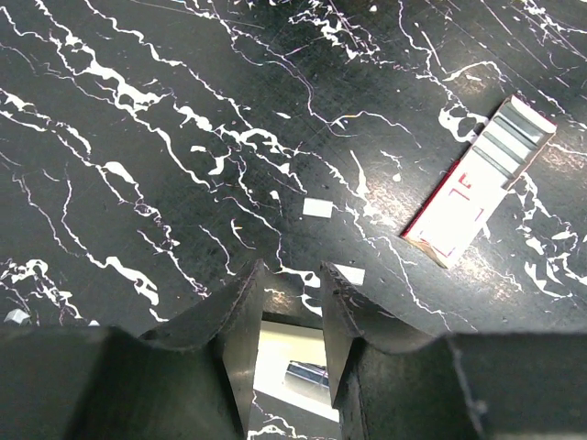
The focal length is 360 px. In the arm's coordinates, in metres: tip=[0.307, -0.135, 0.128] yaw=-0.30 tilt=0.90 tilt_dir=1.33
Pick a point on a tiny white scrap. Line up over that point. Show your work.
Tiny white scrap: at (315, 206)
Where the gripper would land: (301, 254)
Error right in the picture ≈ 0.009 m
Error up in the picture ≈ 0.035 m
Picture right, in the arm's axes = (cos(yaw), sin(yaw)) = (cos(-0.30), sin(-0.30)) = (0.955, -0.296)
Picture up, in the arm's axes = (-sin(yaw), cos(yaw)) = (0.296, 0.955)
Move = error right × picture right + error up × picture up = 0.009 × (0.955, -0.296) + 0.035 × (0.296, 0.955) = (0.019, 0.031) m
New position = tip + move = (0.307, -0.135) + (0.019, 0.031) = (0.326, -0.104) m
Length of the move = √(0.019² + 0.031²) = 0.036 m
Lined up before moving (within 0.02 m)? 0.036 ≥ 0.02, so no
